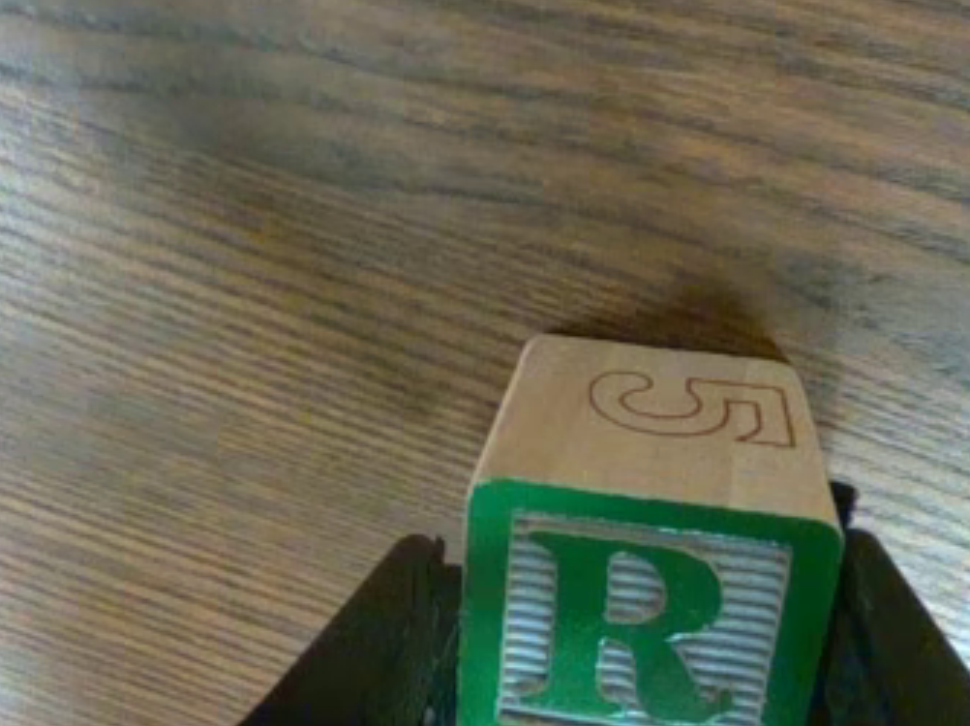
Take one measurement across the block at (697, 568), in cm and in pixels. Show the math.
True size ≈ 3.1 cm
Edge pixels: (466, 542), (835, 585)
Size in the image = √((835 − 466)² + (585 − 542)²) = 371 px
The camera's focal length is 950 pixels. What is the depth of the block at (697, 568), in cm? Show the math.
Distance from the camera = focal length × true size ÷ size in the image = 950 × 3.1 ÷ 371 = 7.9 cm
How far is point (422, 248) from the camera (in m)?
0.10
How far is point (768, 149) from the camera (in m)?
0.10
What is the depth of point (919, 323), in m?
0.10
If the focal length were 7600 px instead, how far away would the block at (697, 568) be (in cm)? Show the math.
Distance from the camera = focal length × true size ÷ size in the image = 7600 × 3.1 ÷ 371 = 63.5 cm
